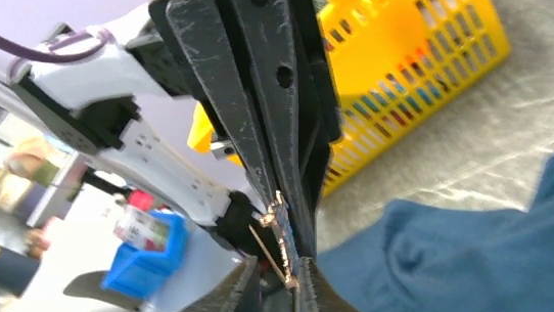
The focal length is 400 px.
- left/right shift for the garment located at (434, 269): Right: 14 cm.
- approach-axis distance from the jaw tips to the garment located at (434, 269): 12 cm.
